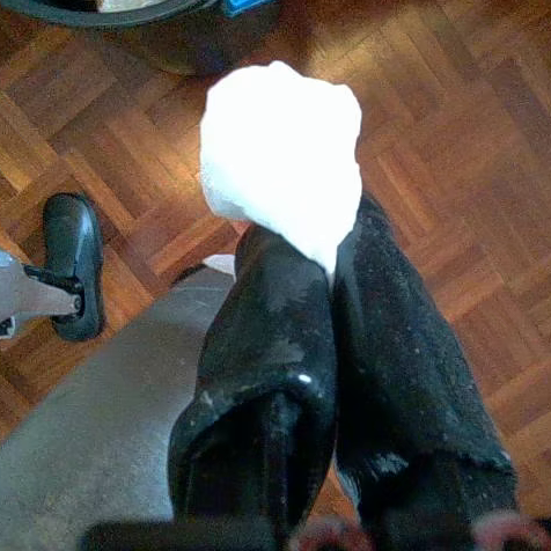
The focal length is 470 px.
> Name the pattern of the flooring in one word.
parquet
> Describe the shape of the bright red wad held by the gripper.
The wad is white, with an irregular, lumpy shape
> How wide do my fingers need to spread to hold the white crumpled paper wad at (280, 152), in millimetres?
26
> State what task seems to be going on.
throwing something into a bin
